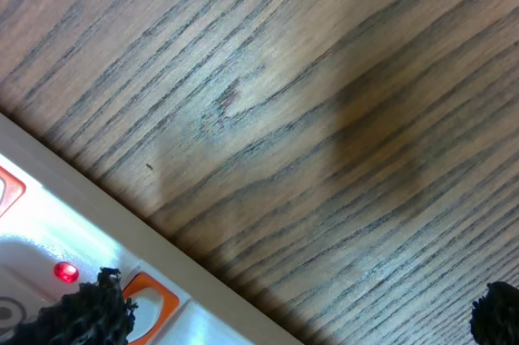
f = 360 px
am I lined up on the small red light to within 51 millimetres
Write 1 for yes and 0 for no.
0

From the jaws, how far left or right is the orange switch at (143, 284) in millimetres? A rough figure will do. Say it as you would aloud.
left: forty-nine millimetres

How far away along the pointing direction is the small red light from the gripper fingertips in millimetres? A rough figure will do. Say it as you would aloud.
seven millimetres

